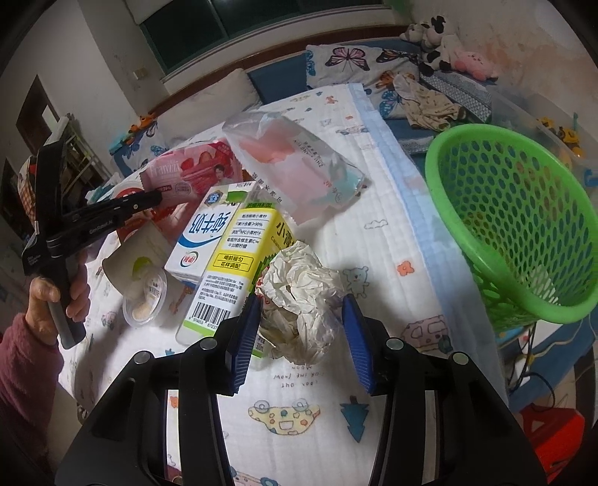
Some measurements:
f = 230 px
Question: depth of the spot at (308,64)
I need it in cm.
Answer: roughly 92.4 cm

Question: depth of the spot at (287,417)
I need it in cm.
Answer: roughly 12.1 cm

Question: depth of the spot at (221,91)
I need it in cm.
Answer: roughly 96.2 cm

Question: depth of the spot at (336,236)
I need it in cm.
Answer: roughly 20.1 cm

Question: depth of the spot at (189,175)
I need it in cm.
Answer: roughly 22.4 cm

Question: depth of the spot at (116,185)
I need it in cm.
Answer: roughly 66.4 cm

